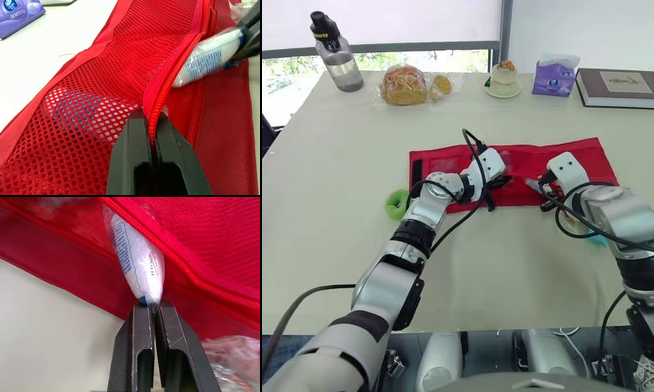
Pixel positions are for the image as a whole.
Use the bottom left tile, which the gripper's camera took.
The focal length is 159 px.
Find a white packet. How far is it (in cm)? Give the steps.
Pixel: (138, 266)
Edges: (118, 259), (153, 245)
Apparent size = √((153 - 118)² + (259 - 245)²) = 38 px
Actual size ≈ 2.1 cm
Distance = focal length × actual size / apparent size = 159 × 2.1 / 38 = 8.8 cm
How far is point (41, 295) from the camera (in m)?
0.103
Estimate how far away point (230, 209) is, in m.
0.103
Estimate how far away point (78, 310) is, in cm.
10.5
